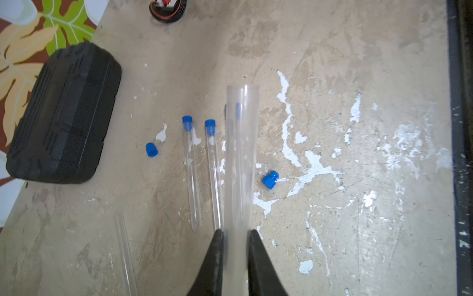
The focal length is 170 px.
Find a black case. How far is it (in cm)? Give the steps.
Pixel: (64, 113)
Edges: (45, 182), (90, 42)
Size in the image = √((90 - 45)² + (182 - 42)²) = 147 px
Physical size ≈ 24.2 cm
Depth = focal length · physical size / size in the image = 170 · 24.2 / 147 = 28.0 cm
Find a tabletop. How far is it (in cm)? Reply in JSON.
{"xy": [358, 64], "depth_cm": 22.8}
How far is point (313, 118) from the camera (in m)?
0.226
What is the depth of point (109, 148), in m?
0.317
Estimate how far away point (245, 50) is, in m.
0.286
